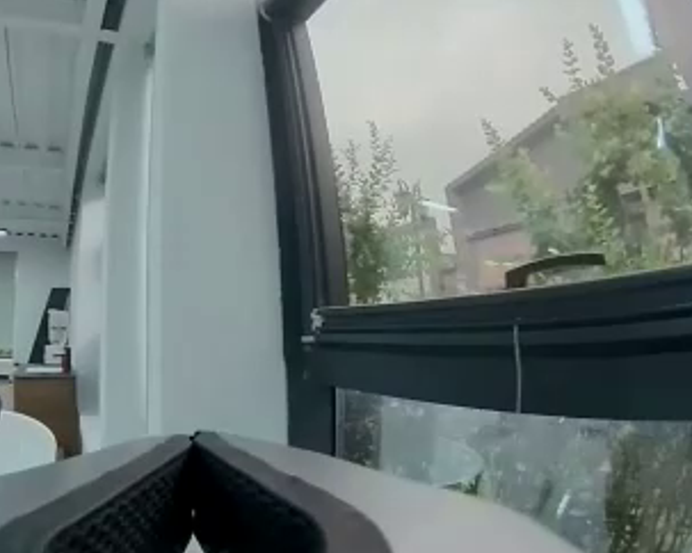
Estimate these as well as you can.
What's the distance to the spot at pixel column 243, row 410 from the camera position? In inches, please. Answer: 22.3
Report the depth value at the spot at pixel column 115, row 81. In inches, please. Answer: 51.8
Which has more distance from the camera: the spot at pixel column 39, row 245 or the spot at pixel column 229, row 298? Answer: spot at pixel column 39, row 245
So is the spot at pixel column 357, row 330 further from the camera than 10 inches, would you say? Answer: yes
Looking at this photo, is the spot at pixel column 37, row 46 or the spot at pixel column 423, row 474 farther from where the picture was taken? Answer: spot at pixel column 37, row 46
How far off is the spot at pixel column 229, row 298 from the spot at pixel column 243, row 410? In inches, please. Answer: 7.8
